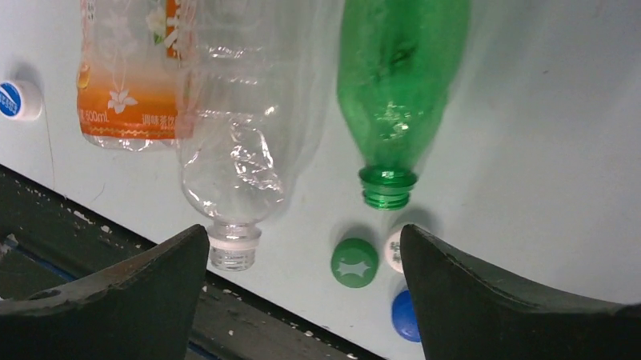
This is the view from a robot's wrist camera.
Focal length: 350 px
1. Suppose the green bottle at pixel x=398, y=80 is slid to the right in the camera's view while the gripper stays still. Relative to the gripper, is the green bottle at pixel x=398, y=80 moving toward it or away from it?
Away from it.
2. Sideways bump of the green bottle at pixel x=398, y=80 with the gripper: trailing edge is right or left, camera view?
Left.
